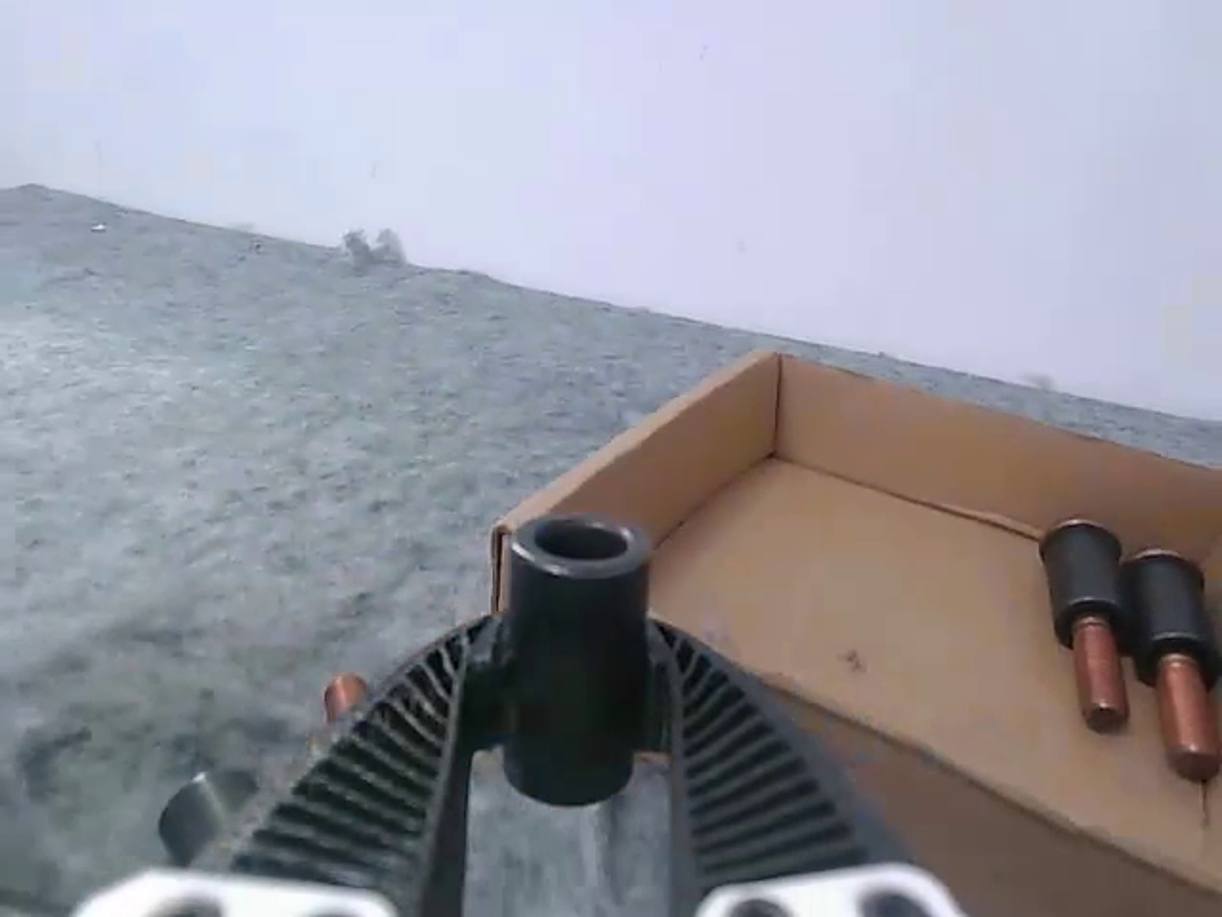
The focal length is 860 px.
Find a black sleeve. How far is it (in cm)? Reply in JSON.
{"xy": [569, 652], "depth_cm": 11.2}
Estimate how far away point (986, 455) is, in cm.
27.8
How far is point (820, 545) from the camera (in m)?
0.27
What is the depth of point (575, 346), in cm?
40.6
